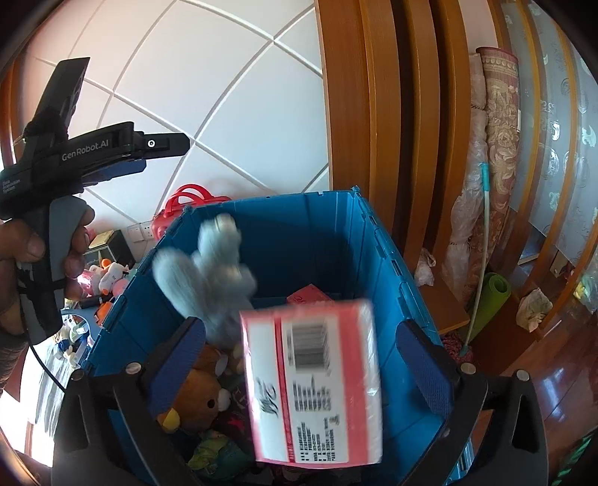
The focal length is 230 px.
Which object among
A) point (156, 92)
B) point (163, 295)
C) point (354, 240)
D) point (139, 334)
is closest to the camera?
point (139, 334)

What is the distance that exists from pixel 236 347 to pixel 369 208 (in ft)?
1.049

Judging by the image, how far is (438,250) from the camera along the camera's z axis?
0.822 m

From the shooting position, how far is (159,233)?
2.182 feet

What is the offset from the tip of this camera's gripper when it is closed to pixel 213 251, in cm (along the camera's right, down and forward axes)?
(-11.0, -3.9, 15.3)

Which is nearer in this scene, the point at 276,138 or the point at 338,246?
the point at 338,246

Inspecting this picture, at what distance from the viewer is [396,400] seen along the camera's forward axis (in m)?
0.222

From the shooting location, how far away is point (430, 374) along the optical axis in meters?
0.074

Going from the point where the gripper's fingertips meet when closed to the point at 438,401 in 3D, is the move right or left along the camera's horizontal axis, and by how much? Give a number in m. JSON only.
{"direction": "right", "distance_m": 0.053}

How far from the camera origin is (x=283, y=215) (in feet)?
1.732

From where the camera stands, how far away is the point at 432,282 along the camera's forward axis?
87.3cm

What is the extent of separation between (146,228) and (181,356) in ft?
3.080

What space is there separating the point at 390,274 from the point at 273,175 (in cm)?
60.6

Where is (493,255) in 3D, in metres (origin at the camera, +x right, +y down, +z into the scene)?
(1.002, 0.010, 0.871)

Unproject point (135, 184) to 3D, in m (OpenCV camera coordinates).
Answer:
(-0.632, -0.269, 0.701)

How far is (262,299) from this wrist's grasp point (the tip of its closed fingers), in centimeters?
54.4

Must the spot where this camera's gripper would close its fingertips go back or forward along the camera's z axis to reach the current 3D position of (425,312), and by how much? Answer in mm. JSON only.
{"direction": "forward", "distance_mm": 82}

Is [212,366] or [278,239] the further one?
[278,239]

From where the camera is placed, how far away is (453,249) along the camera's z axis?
0.827m

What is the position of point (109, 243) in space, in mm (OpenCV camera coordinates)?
(-774, -44, 708)

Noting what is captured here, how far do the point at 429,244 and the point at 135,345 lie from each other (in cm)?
97.6

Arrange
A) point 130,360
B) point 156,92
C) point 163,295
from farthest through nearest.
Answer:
point 156,92 > point 163,295 > point 130,360

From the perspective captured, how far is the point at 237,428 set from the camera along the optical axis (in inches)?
10.27

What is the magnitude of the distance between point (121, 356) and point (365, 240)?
43.2 centimetres

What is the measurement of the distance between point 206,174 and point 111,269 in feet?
1.576

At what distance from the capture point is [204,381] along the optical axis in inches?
10.75

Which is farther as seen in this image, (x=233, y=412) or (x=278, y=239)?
(x=278, y=239)
